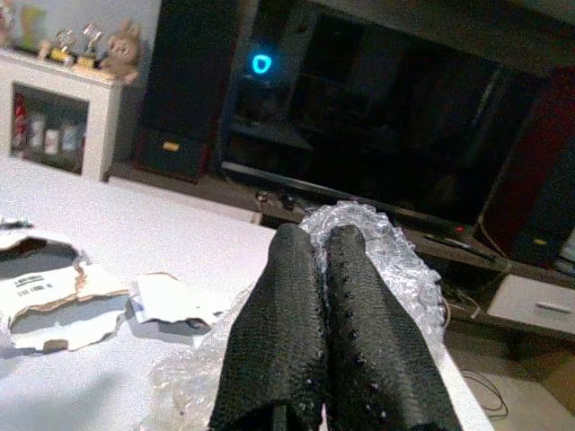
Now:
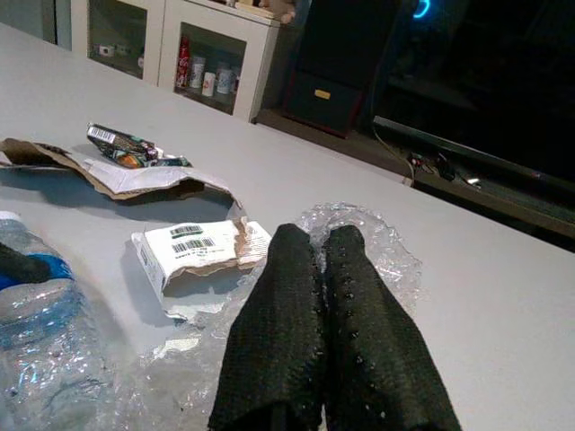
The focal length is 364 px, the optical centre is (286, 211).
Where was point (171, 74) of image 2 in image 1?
[5, 135]
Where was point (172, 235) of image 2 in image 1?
[16, 285]
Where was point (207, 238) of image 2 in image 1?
[49, 282]
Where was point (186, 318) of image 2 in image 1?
[34, 347]
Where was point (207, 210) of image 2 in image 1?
[50, 262]
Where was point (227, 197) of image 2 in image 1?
[69, 250]
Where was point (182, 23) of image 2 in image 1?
[15, 85]
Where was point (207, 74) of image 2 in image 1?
[49, 132]
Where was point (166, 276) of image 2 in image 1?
[12, 315]
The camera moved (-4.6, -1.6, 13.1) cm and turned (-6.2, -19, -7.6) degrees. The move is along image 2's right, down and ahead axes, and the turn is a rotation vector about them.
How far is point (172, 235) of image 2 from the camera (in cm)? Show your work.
Match in image 1: (16, 285)
Lens distortion: small
Corrected for the turn = (16, 285) rotated by (6.2, 19, 7.6) degrees = (169, 213)
Parallax in y = 213 - 235 = -22 px
Pixels from centre = 213 - 211 = 2 px
Depth = (focal length · move down - pixels from centre · move ahead) / parallax = (364 · (-1.6) - 2 · 13.1) / (-22) = (-582.4 - 26.2) / (-22) = -608.6 / (-22) = 27.7 cm
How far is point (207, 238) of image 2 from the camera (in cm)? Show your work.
Match in image 1: (49, 282)
Lens distortion: small
Corrected for the turn = (49, 282) rotated by (6.2, 19, 7.6) degrees = (192, 215)
Parallax in y = 215 - 238 = -23 px
Pixels from centre = 215 - 211 = 4 px
Depth = (focal length · move down - pixels from centre · move ahead) / parallax = (364 · (-1.6) - 4 · 13.1) / (-23) = (-582.4 - 52.4) / (-23) = -634.8 / (-23) = 27.6 cm
